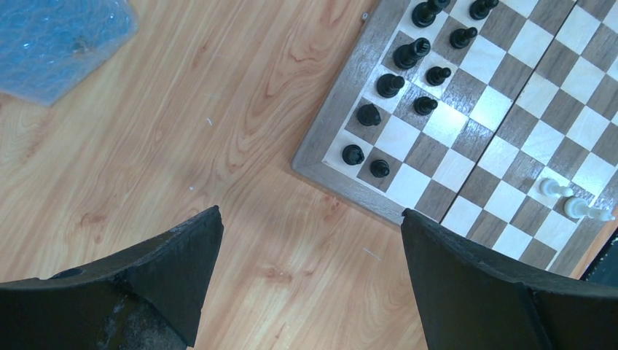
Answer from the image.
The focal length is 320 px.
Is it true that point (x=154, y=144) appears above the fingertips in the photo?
yes
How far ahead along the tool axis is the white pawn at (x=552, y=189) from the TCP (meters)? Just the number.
0.087
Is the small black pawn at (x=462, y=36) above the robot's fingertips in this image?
yes
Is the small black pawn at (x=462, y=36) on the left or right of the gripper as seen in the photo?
right
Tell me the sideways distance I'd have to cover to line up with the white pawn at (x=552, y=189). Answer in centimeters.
right: 21.3
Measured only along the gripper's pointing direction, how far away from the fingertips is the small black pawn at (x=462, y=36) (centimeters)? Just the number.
16.4
